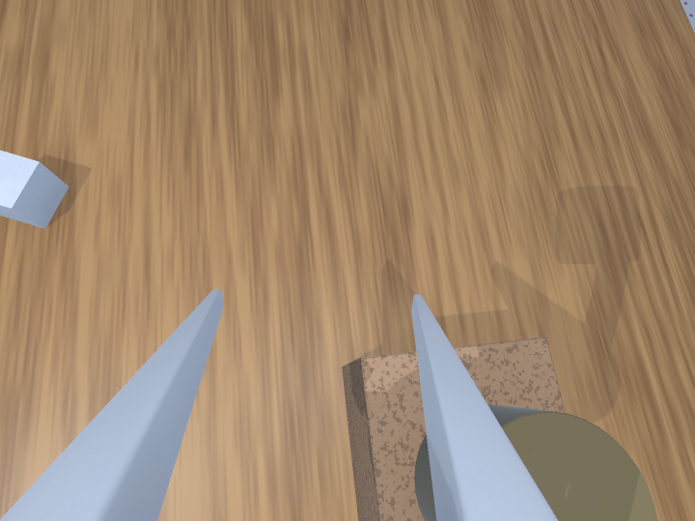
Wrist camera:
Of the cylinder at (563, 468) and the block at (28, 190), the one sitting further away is the block.
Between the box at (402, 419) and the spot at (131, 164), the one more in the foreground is the box at (402, 419).
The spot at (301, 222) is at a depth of 0.289 m.
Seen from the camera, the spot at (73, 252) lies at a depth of 0.267 m.
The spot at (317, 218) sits 0.291 m from the camera.
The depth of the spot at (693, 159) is 0.341 m.
